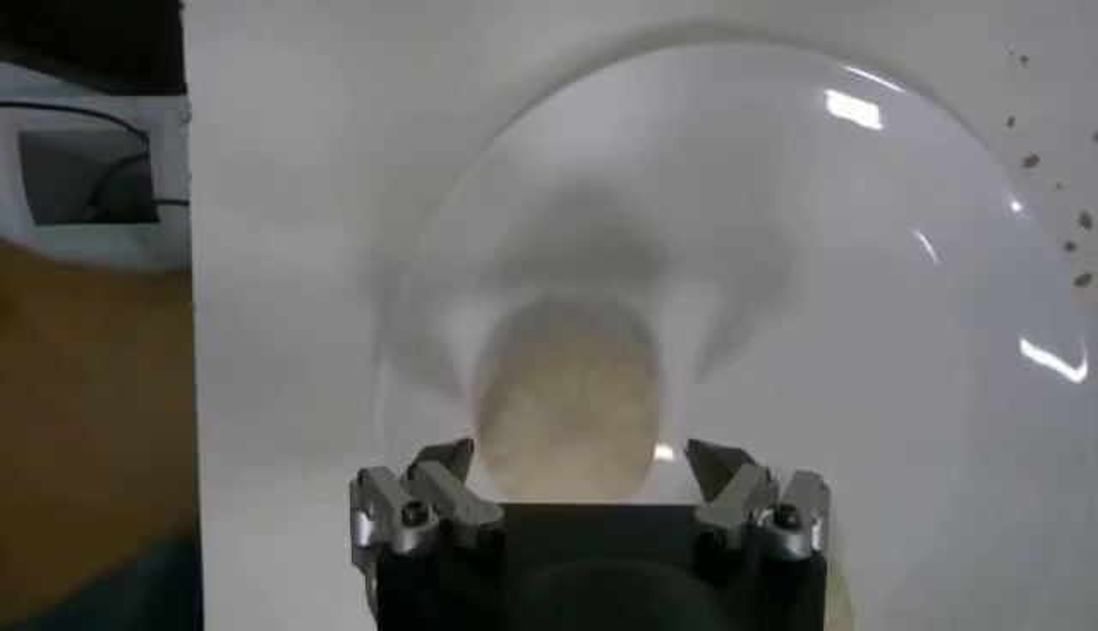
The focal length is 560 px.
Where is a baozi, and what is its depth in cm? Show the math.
Location: (567, 395)
Edge pixels: (474, 399), (659, 399)
Apparent span = 659 - 474 = 185 px
Actual span: about 8.6 cm
Distance = focal length * actual span / apparent span = 560 * 8.6 / 185 = 26.0 cm
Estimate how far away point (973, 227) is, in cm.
26.7
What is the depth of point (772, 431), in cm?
26.9
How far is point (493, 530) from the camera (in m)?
0.148
